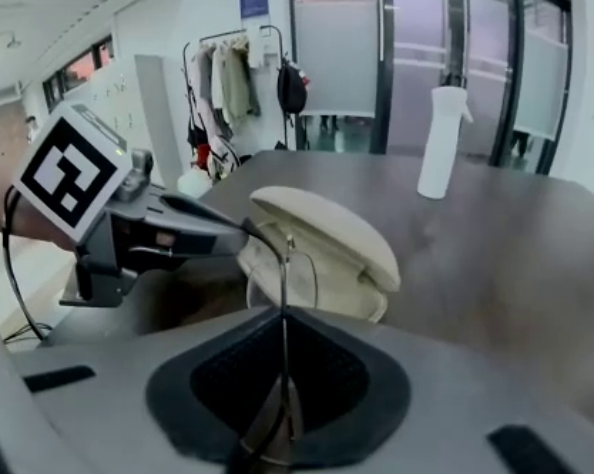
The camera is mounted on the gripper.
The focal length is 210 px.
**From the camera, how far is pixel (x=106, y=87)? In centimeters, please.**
Somewhere near 164.8 cm.

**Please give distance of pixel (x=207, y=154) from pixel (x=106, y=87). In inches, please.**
That's roughly 65.9 in.

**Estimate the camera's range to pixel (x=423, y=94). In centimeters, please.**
Its depth is about 184.8 cm.

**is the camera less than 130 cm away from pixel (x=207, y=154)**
No.

